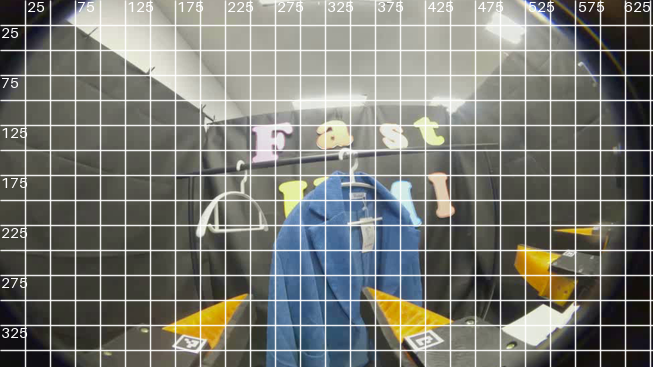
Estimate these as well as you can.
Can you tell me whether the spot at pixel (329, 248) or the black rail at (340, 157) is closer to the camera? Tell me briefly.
the spot at pixel (329, 248)
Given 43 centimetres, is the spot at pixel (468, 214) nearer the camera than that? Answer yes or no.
No.
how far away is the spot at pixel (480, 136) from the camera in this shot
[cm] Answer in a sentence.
Its depth is about 115.3 centimetres.
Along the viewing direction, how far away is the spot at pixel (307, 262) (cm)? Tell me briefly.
Estimated at 37.0 centimetres.
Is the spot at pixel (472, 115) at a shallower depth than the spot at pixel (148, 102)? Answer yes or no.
No.
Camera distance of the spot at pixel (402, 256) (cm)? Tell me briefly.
Roughly 48.7 centimetres from the viewpoint.
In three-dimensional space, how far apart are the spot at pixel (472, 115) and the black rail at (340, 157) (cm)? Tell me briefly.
Around 138.9 centimetres, point to point.
